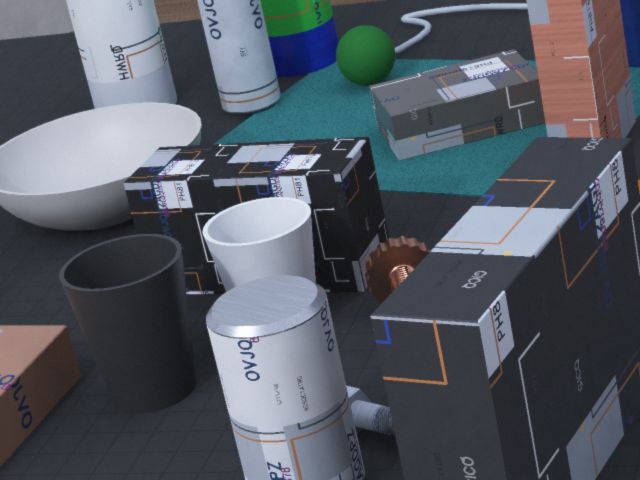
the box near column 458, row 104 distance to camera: 144 cm
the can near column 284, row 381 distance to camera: 96 cm
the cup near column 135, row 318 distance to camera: 112 cm
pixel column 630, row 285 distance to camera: 102 cm
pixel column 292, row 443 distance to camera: 98 cm
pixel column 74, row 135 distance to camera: 154 cm
